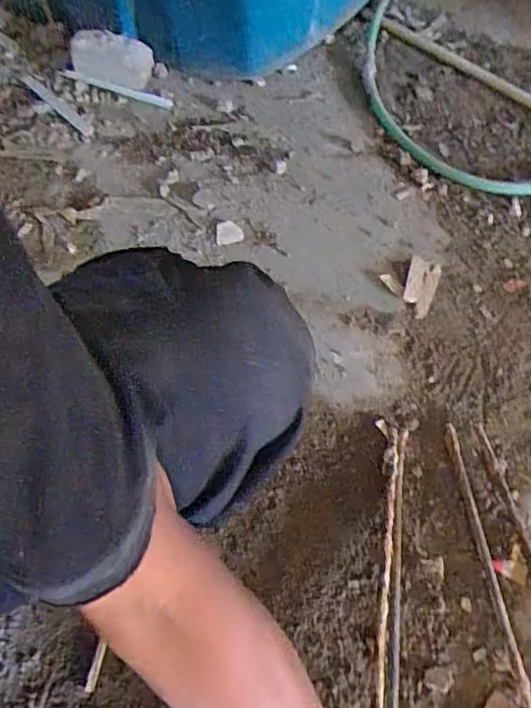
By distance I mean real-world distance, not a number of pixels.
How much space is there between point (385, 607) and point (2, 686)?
1.267 ft

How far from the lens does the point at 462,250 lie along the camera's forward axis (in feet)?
2.721

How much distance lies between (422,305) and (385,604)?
41.1cm

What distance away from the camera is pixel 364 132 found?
100.2 centimetres

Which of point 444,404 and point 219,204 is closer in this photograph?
point 444,404

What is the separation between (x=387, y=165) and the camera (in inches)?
37.39

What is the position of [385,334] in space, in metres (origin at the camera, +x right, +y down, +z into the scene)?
(0.168, -0.027, 0.747)

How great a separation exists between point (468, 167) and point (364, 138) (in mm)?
195

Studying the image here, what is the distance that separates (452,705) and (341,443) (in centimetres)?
28.2

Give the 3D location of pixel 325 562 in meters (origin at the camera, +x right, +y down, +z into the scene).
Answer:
(0.066, 0.227, 0.582)

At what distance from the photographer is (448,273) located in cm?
81.1

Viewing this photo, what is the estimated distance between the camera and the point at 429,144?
97.0 centimetres

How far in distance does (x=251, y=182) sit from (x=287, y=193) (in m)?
0.073

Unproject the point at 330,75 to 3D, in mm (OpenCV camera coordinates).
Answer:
(144, -613, 1175)

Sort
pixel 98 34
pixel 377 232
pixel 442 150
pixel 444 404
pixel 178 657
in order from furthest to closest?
pixel 98 34
pixel 442 150
pixel 377 232
pixel 444 404
pixel 178 657

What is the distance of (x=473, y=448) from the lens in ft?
2.116

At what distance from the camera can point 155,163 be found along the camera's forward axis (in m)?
0.998

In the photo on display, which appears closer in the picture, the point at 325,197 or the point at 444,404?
the point at 444,404

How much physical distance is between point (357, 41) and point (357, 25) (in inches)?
2.78

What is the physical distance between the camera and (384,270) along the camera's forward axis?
814 mm

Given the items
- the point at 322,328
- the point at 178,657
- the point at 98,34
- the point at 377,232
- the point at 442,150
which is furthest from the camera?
the point at 98,34

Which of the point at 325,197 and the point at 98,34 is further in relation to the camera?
the point at 98,34

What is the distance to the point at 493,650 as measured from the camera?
1.713 feet
